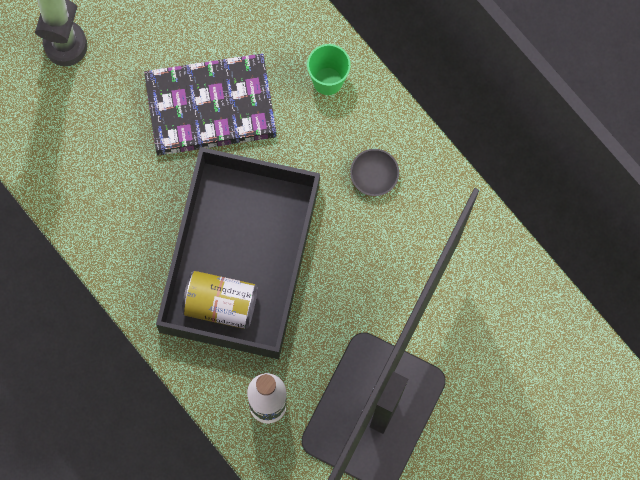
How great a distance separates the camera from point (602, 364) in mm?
3016

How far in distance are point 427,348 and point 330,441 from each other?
220 mm

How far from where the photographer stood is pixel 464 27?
10.272 ft

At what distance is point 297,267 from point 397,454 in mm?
339

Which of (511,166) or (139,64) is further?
(511,166)

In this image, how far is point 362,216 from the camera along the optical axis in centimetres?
306.5

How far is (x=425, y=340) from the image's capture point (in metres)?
3.021

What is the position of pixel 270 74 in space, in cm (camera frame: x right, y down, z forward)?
(-8.3, -27.8, 311.7)

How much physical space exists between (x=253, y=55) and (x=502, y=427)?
0.738 metres

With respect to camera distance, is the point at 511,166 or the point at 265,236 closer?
the point at 265,236

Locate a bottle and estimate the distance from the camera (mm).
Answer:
(267, 398), 2809 mm

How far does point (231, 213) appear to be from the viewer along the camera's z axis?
306.0 centimetres

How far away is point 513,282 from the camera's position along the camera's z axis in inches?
119.84

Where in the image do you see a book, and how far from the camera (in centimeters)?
[210,104], 306.9 centimeters

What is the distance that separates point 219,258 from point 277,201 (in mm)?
135

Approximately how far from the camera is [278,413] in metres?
2.911

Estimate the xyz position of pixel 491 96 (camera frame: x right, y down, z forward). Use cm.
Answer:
(30.2, -25.3, 326.6)

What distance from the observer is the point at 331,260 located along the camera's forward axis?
3.048 metres
